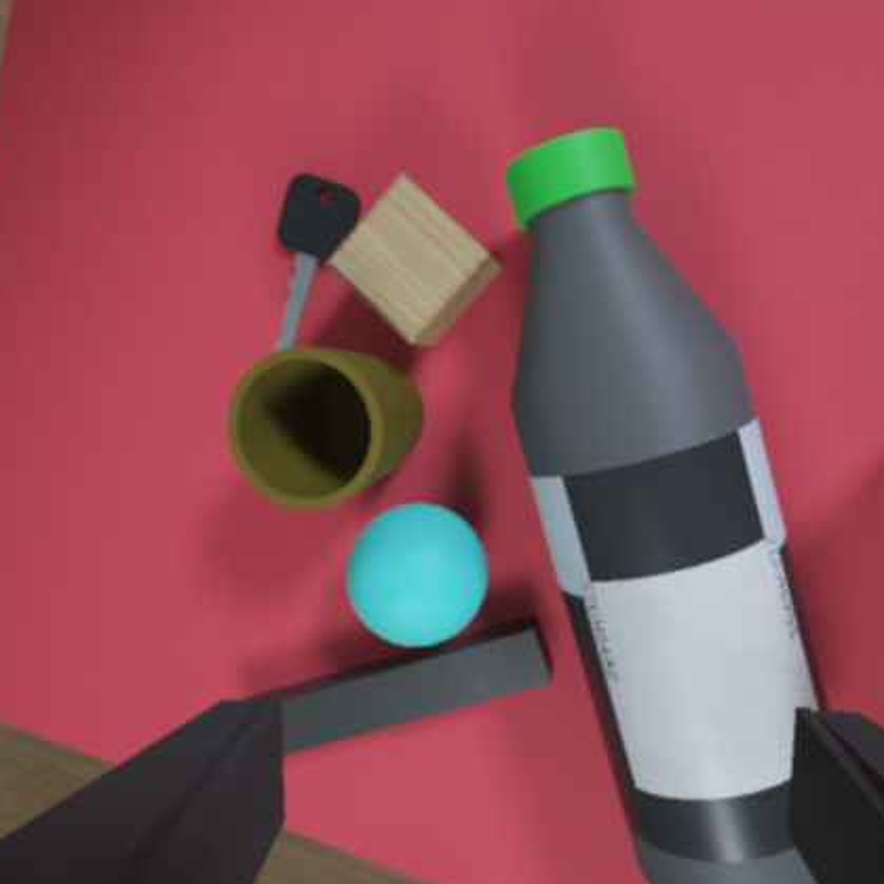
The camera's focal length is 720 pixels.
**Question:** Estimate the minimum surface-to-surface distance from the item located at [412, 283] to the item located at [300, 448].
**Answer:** ~10 mm.

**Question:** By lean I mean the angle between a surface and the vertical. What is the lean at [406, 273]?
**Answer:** ~90 deg.

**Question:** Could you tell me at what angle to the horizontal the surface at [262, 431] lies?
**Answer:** ~89 deg.

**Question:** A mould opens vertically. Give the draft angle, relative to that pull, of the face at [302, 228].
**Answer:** ~90 deg.

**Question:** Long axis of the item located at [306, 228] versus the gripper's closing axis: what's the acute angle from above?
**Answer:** ~72 deg.

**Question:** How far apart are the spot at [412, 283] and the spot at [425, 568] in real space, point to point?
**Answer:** ~73 mm.

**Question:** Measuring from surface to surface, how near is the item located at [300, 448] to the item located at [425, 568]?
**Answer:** ~9 mm.

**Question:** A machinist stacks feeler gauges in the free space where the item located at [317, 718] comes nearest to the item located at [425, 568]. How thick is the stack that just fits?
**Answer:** ~8 mm.

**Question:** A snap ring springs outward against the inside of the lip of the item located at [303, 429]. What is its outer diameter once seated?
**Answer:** ~33 mm.

